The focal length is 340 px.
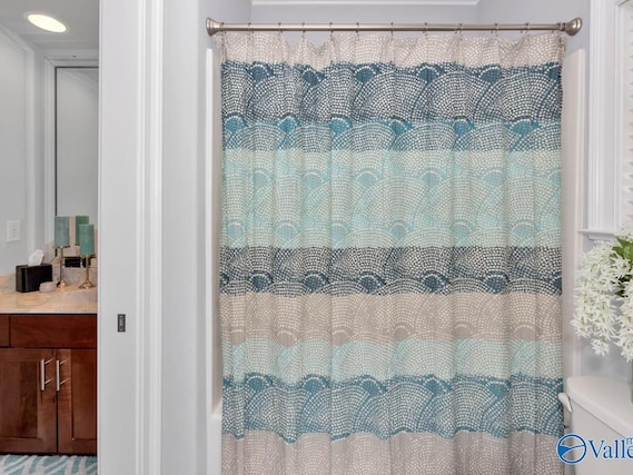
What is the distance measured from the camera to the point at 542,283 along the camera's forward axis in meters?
1.32

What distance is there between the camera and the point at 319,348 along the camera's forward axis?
1365mm

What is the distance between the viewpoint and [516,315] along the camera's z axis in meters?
1.33

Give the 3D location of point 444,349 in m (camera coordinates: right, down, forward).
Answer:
(0.50, 0.44, 1.34)

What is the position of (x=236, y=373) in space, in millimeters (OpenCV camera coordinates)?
(-317, 537, 1352)

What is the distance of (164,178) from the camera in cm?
122

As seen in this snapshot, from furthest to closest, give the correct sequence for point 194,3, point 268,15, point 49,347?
point 268,15 > point 49,347 > point 194,3

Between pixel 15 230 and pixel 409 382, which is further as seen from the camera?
pixel 15 230

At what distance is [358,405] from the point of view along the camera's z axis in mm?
1355

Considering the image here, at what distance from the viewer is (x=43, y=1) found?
1.77 metres

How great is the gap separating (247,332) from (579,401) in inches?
43.8

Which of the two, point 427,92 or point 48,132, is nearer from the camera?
point 427,92

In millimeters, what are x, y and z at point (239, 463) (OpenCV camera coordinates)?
(-307, 902, 1366)

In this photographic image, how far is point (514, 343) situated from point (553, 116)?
0.88 meters

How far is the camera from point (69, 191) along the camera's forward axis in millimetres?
2226

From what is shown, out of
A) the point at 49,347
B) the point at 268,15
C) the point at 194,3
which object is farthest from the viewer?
the point at 268,15

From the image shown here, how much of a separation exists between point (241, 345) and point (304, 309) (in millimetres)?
285

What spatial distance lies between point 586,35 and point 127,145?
5.53 feet

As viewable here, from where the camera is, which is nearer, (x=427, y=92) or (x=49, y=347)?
(x=427, y=92)

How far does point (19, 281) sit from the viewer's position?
2026 mm

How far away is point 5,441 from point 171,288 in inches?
57.9

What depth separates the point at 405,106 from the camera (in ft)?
4.33

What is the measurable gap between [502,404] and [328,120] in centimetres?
130
